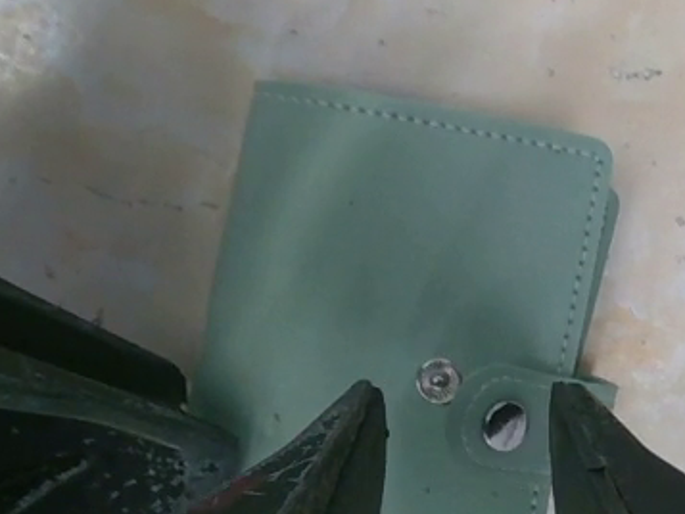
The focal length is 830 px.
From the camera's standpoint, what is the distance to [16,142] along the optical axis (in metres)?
0.185

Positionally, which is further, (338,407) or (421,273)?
(421,273)

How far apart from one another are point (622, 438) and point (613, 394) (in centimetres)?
7.6

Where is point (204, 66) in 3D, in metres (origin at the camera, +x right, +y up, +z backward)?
(-0.028, 0.040, -0.182)

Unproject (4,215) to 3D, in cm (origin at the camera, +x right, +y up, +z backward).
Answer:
(-6.8, 0.8, -18.6)

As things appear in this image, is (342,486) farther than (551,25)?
No

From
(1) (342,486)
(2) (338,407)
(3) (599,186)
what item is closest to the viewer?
(1) (342,486)

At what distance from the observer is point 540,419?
15.9cm

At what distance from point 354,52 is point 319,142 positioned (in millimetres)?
29

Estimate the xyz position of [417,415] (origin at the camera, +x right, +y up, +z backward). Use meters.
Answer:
(0.015, -0.031, -0.164)

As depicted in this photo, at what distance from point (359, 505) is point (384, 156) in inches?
2.74

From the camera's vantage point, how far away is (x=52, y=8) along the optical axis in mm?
183

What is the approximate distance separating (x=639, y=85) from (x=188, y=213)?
0.333ft

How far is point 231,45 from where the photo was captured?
0.595ft

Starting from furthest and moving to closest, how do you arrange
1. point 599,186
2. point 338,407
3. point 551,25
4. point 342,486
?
point 551,25 → point 599,186 → point 338,407 → point 342,486

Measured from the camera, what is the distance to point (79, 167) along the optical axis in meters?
0.185

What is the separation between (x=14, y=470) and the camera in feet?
0.417

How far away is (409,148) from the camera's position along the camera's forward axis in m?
0.159

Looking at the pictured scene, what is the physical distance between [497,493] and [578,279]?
4.6 cm

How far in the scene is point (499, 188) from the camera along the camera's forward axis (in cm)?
15.8

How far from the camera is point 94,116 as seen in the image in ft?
0.603

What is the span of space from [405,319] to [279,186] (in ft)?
0.115
